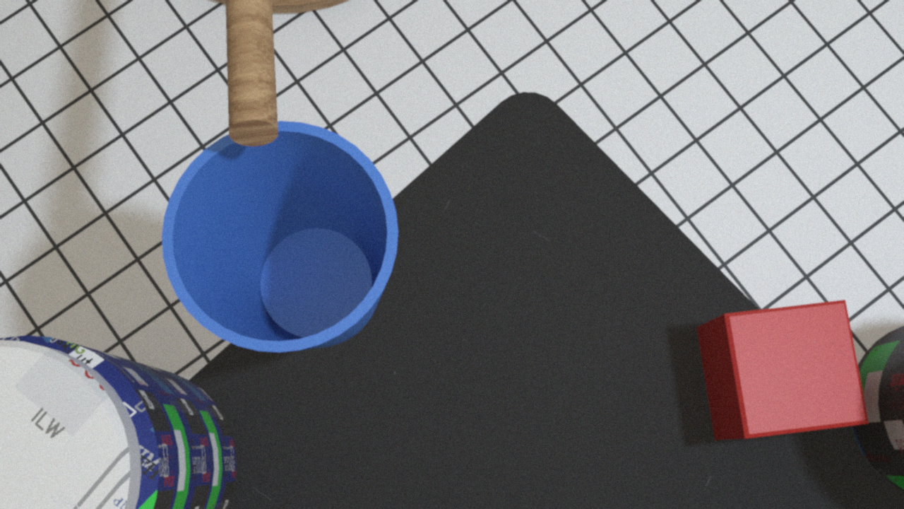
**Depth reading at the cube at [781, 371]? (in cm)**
39.8

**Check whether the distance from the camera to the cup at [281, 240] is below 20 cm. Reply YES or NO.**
NO

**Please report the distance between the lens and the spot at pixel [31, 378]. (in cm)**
29.7

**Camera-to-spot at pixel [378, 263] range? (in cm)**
33.8

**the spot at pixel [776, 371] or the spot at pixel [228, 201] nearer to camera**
spot at pixel [228, 201]

